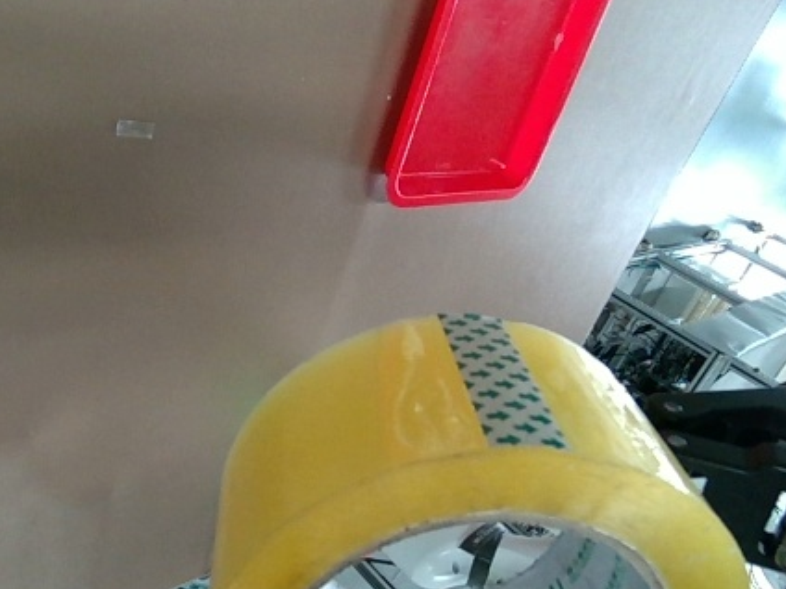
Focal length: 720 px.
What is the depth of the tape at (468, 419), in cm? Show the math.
Real span: about 9.8 cm
Edge pixels: (215, 541), (733, 541)
Apparent span = 733 - 215 = 518 px
Distance = focal length * real span / apparent span = 720 * 9.8 / 518 = 13.6 cm
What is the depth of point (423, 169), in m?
0.824
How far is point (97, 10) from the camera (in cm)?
48.6
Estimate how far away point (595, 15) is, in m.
0.826
